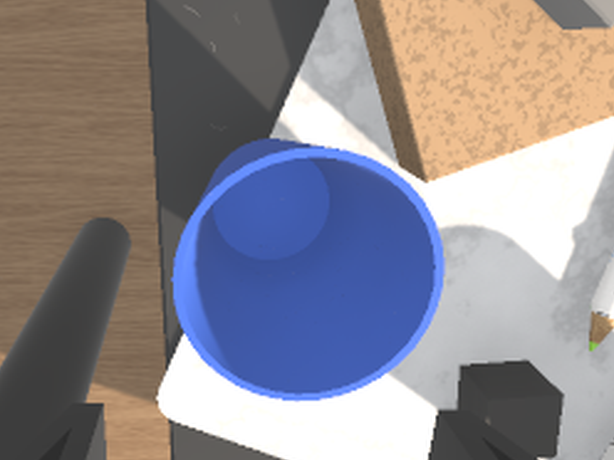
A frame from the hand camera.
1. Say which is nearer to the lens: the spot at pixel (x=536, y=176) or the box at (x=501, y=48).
the box at (x=501, y=48)
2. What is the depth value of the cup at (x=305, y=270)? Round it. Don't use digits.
thirty-one centimetres
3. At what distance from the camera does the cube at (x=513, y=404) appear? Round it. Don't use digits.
thirty-four centimetres
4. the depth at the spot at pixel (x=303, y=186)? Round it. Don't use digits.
thirty-two centimetres
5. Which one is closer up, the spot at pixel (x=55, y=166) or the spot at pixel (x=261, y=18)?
the spot at pixel (x=261, y=18)
